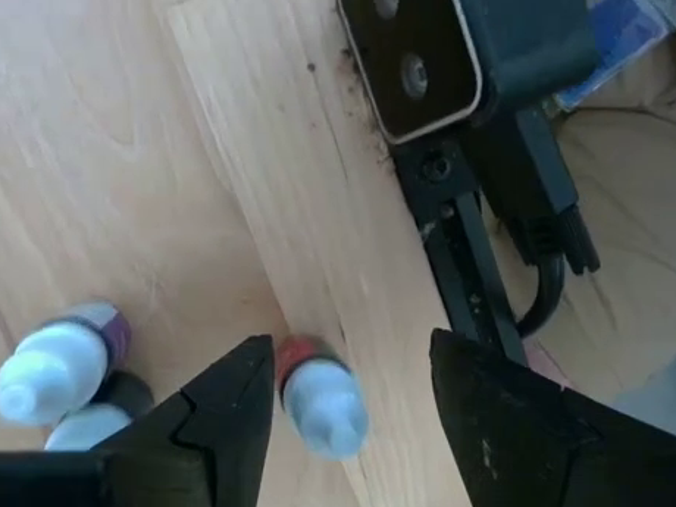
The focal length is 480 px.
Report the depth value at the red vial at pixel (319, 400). 9.8 cm
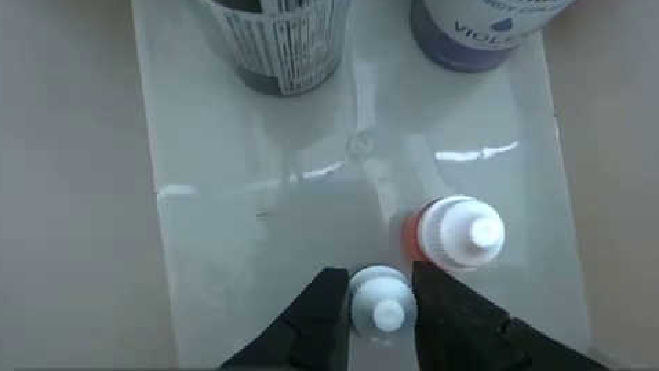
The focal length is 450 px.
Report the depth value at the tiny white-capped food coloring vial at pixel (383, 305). 8.9 cm
